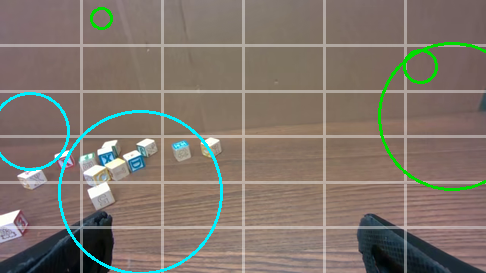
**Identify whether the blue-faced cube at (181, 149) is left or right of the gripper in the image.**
My answer: left.

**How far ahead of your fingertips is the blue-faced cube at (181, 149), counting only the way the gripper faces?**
Still 14.9 inches.

